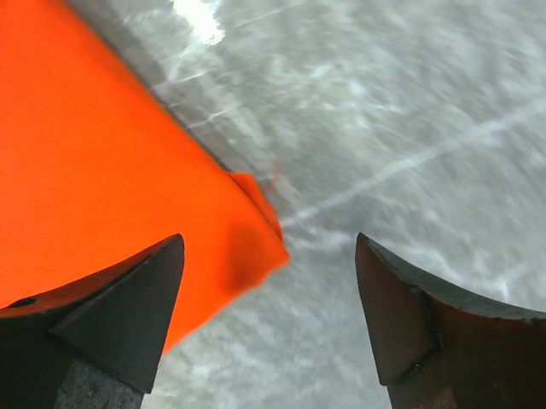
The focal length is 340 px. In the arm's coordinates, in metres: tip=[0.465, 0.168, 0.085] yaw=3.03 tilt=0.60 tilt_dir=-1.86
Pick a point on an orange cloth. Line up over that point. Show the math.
Orange cloth: pixel (103, 178)
Spot straight below the gripper: (261, 205)
Gap right in the image ≈ -0.090 m
Gap up in the image ≈ 0.019 m
Image right, in the arm's axes = (cos(yaw), sin(yaw)) = (cos(3.03), sin(3.03)) = (-0.994, 0.111)
Image up, in the arm's axes = (-sin(yaw), cos(yaw)) = (-0.111, -0.994)
Move = gap right × image right + gap up × image up = -0.090 × (-0.994, 0.111) + 0.019 × (-0.111, -0.994) = (0.087, -0.029) m
New position = tip + move = (0.465, 0.168) + (0.087, -0.029) = (0.552, 0.139) m
Length of the move = √(0.087² + (-0.029)²) = 0.092 m
Lined up to begin with (within 0.02 m)? 0.092 ≥ 0.02, so no
